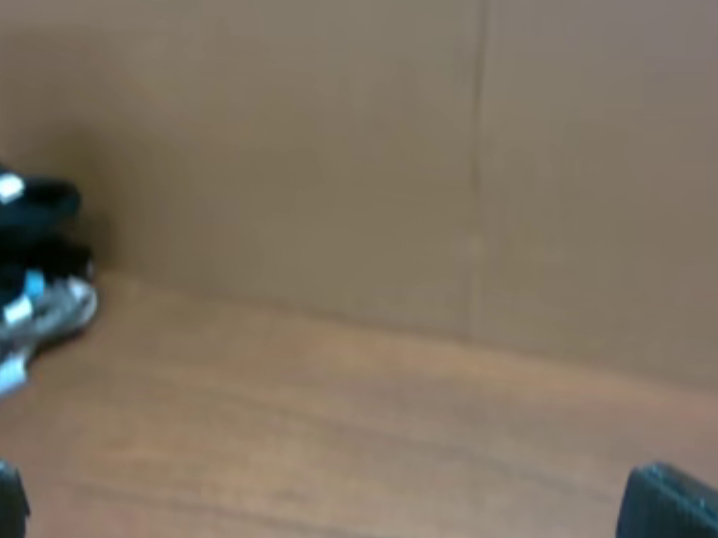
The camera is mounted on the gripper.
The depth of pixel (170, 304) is 807 millimeters.
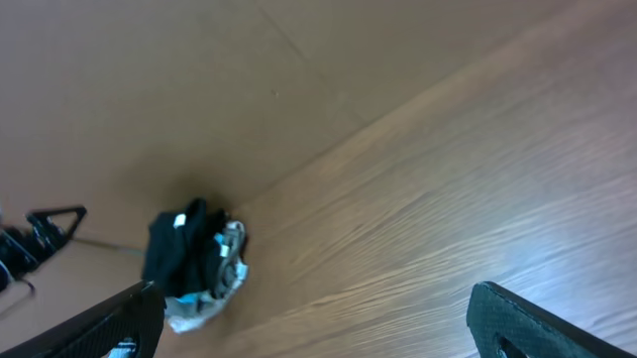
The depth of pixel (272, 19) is 583 millimeters.
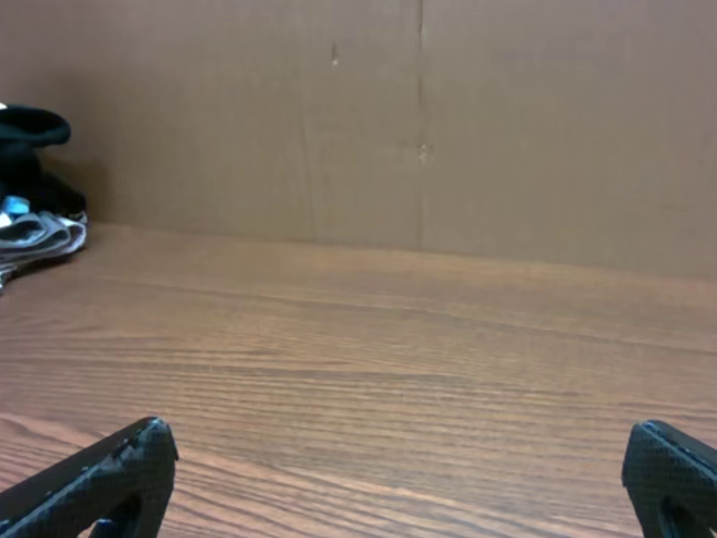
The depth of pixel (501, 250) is 611 millimeters.
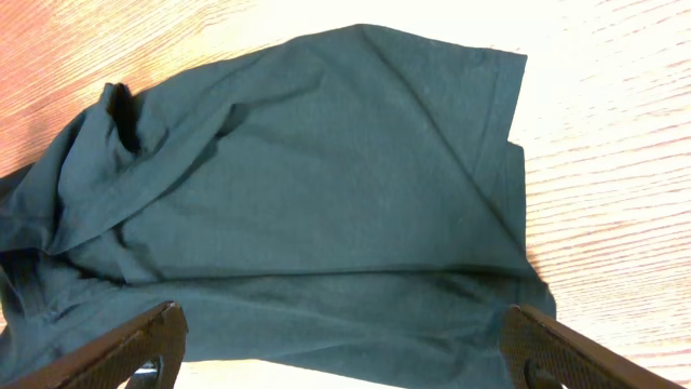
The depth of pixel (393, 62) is 295 millimeters.
